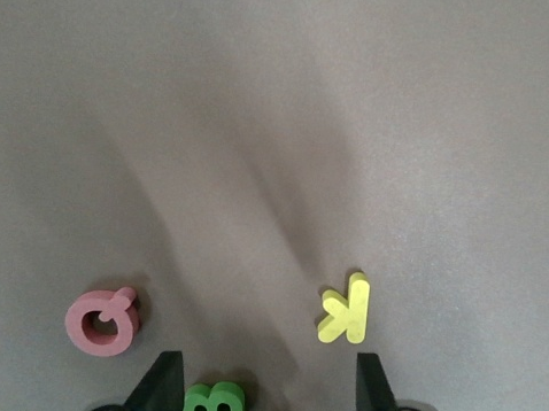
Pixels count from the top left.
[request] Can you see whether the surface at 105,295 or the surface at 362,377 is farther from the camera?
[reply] surface at 105,295
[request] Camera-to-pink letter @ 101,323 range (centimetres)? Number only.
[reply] 22.0
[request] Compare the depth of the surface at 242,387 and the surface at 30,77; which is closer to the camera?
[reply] surface at 30,77
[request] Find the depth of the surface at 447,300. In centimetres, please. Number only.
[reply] 20.5
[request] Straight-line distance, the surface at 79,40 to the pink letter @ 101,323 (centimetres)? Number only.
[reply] 12.9
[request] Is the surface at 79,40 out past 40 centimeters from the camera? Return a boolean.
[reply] False
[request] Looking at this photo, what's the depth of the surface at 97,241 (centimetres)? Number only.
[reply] 20.8
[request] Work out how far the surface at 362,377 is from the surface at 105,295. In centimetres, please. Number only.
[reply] 13.0
